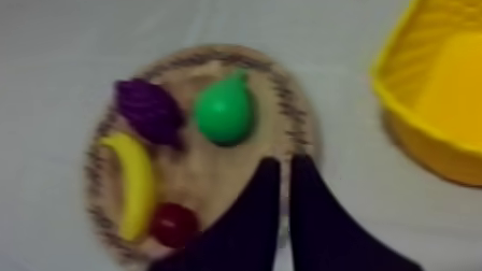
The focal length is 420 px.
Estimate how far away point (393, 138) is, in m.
0.430
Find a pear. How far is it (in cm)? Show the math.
Position in the image: (222, 112)
Edge pixels: (211, 83), (244, 140)
Size in the image = sqrt((244 - 211)^2 + (140 - 83)^2) = 66 px
Actual size: about 7.0 cm
Depth = focal length * actual size / size in the image = 420 * 7.0 / 66 = 44.5 cm
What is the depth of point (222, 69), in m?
0.516
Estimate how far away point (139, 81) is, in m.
0.486
